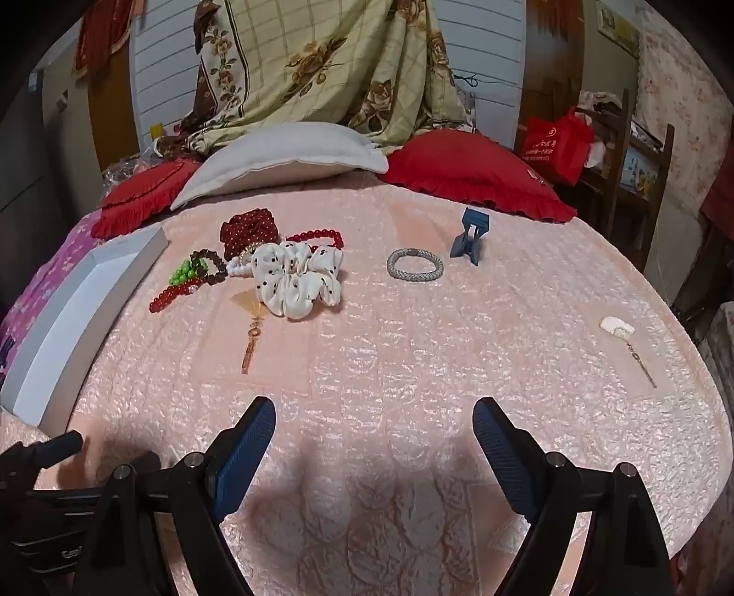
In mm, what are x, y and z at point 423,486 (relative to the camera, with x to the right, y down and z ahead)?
(31, 94, 144)

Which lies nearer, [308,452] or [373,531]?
[373,531]

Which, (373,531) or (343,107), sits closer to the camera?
(373,531)

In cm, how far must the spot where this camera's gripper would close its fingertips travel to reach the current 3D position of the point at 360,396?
6.0

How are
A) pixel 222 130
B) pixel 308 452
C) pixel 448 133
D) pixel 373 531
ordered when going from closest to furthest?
pixel 373 531
pixel 308 452
pixel 448 133
pixel 222 130

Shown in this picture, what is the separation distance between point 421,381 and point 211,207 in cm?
48.8

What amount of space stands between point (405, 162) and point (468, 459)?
531mm

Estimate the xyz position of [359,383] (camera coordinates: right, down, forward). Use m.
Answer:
(-0.007, 0.041, 0.195)

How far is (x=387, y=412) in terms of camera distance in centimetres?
18.0

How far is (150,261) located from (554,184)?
4.162 feet

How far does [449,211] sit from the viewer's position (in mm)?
402

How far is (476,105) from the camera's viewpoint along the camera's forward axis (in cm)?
87.3

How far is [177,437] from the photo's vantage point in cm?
15.6

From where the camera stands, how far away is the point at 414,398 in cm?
18.7

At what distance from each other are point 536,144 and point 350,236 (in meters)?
1.122

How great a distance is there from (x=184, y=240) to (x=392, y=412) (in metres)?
0.394

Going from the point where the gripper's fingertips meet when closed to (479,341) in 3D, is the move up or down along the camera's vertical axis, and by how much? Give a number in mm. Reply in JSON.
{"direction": "up", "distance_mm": 23}

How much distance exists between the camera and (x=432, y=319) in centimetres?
24.0

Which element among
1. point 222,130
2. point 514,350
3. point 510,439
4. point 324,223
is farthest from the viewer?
point 222,130

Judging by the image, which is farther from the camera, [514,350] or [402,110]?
[402,110]

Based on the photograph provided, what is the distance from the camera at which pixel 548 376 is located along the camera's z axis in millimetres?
194

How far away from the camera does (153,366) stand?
197mm

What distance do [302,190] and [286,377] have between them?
15.34 inches

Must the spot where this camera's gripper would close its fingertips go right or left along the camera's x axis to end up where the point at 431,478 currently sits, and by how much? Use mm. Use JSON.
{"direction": "right", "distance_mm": 36}

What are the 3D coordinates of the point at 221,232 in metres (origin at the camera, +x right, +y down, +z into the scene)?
(-0.185, -0.116, 0.307)

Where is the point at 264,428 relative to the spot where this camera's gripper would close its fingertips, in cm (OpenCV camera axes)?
(-4.1, 0.3, -3.1)

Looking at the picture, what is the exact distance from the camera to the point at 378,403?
7.25 inches
